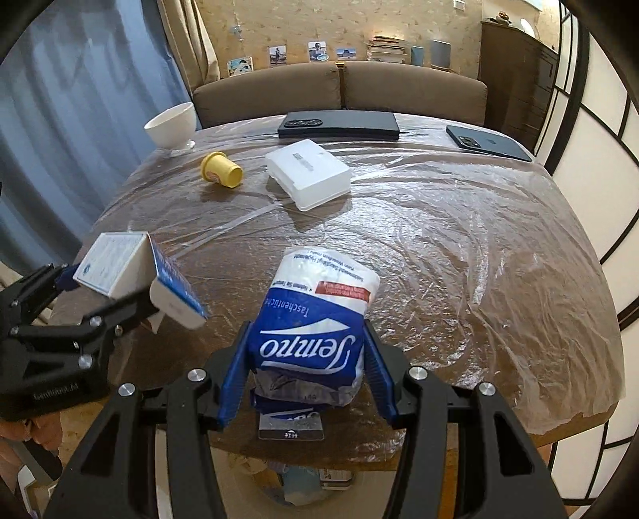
Out of the table at x=479, y=279 and the yellow cup at x=221, y=170, which one is the farther away?
Answer: the yellow cup
what is distance between the surface at x=385, y=212 and the Tempo tissue pack at x=316, y=319
Use inches.
Answer: 4.8 inches
depth of the Tempo tissue pack at x=316, y=319
Use inches.
Answer: 4.0 inches
Using depth, how far is the yellow cup at x=221, y=170 from the surface at x=331, y=231 in inches?
Answer: 5.1 inches
Judge whether the surface at x=348, y=262 lies more than 11 inches away from the camera.
Answer: no
How far off is the table at x=479, y=279 from the surface at x=439, y=258 in inches?
Answer: 1.4 inches
At what distance from the camera does the surface at x=331, y=231 appear in inches?
Answer: 7.2 inches
